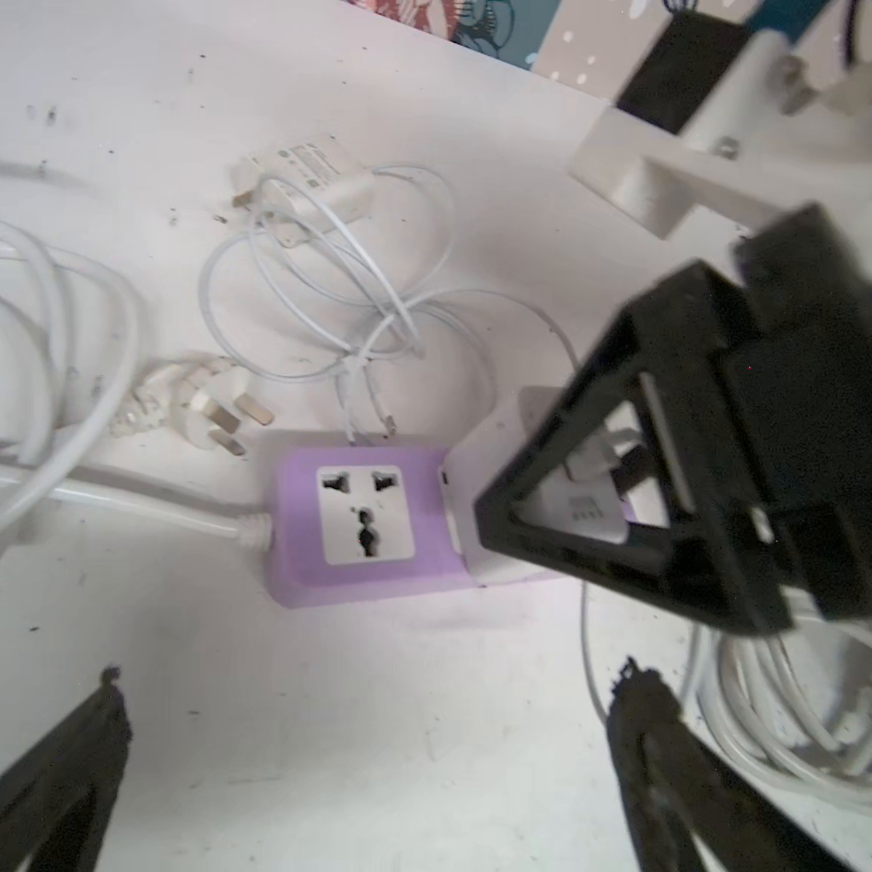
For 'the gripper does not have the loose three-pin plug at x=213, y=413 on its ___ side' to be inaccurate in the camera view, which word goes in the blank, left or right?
Left
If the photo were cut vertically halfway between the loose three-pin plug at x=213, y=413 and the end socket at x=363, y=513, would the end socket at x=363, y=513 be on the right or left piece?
Right
